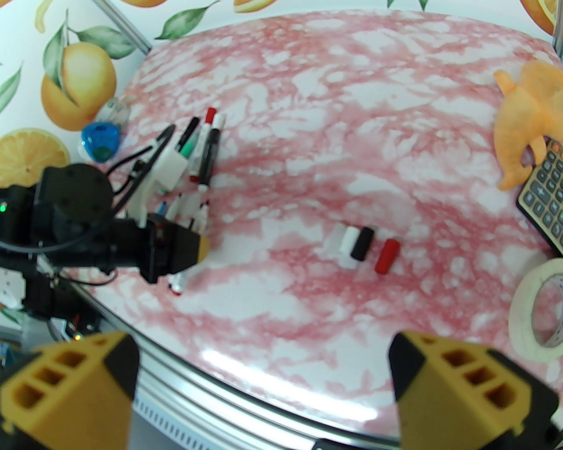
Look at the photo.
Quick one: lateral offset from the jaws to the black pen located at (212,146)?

left: 0.085 m

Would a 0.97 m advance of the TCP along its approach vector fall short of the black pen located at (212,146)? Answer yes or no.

no

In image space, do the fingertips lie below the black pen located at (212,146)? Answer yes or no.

yes

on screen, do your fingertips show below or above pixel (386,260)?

below

